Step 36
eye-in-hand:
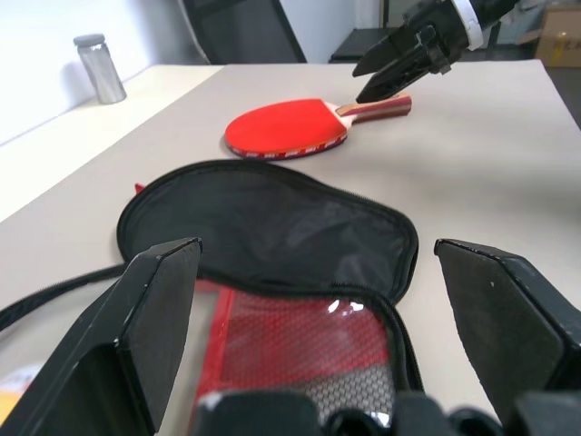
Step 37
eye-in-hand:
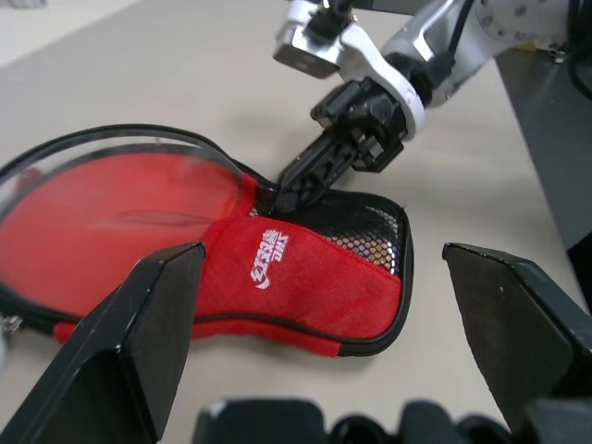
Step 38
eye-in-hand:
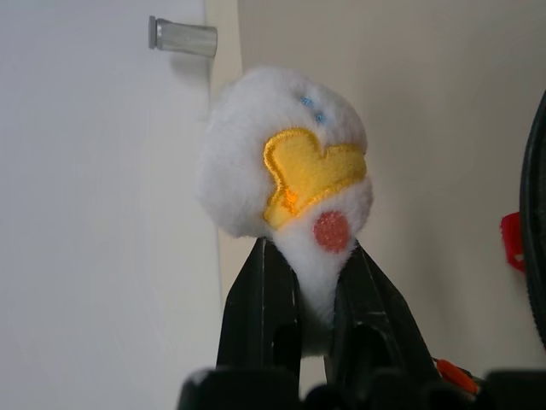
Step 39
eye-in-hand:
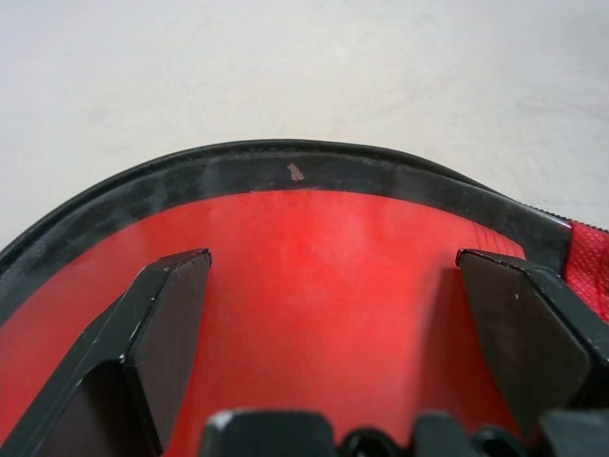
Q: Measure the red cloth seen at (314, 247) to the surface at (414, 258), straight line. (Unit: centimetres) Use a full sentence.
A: From the red cloth seen at (314, 247) to the surface at (414, 258) it is 2.9 cm.
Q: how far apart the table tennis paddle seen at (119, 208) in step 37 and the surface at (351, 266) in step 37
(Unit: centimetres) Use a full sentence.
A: The vector from the table tennis paddle seen at (119, 208) in step 37 to the surface at (351, 266) in step 37 has a length of 15.4 cm.
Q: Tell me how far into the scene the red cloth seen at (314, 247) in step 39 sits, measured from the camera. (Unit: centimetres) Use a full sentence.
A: The depth at the red cloth seen at (314, 247) in step 39 is 11.1 cm.
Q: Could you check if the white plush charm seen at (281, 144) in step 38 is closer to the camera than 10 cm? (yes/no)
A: yes
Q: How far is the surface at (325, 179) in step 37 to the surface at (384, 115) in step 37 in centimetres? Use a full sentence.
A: The vector from the surface at (325, 179) in step 37 to the surface at (384, 115) in step 37 has a length of 5.4 cm.
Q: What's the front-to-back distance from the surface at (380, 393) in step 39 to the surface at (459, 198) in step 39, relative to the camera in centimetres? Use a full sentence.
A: The depth gap between the surface at (380, 393) in step 39 and the farther surface at (459, 198) in step 39 is 2.9 cm.
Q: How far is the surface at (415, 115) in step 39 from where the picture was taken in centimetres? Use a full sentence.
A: The surface at (415, 115) in step 39 appears at a camera distance of 15.8 cm.
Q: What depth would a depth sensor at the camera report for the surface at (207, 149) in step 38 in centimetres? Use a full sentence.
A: The distance between the lens and the surface at (207, 149) in step 38 is 7.5 cm.
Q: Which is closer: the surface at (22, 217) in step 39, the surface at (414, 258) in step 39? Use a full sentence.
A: Weighing the surface at (22, 217) in step 39 against the surface at (414, 258) in step 39 for camera distance, the nearer is the surface at (414, 258) in step 39.
